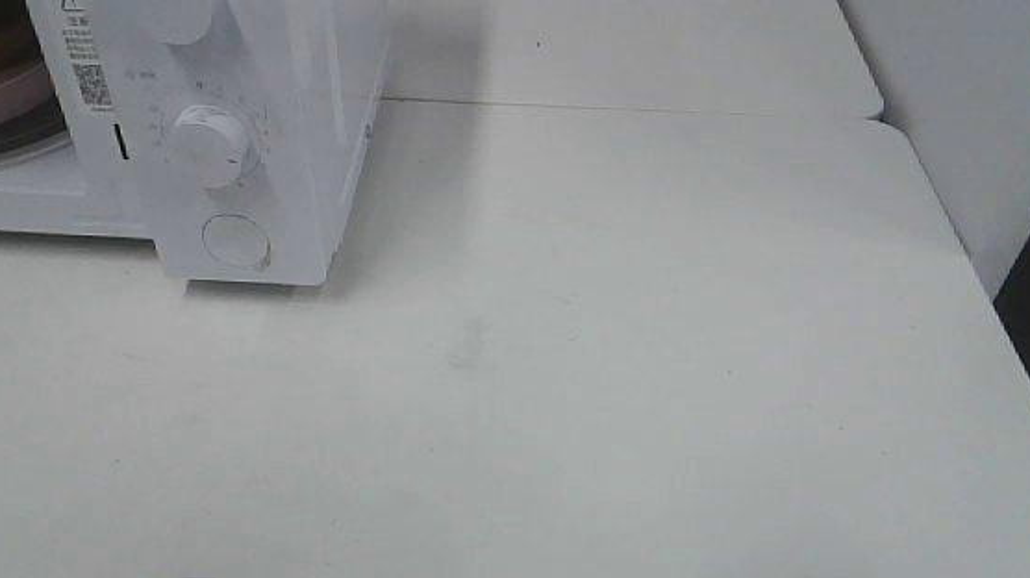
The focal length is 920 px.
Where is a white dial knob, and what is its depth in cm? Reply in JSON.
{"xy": [210, 143], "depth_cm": 44.7}
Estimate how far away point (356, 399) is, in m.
0.49
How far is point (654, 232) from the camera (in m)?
0.59
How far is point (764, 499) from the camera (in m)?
0.45
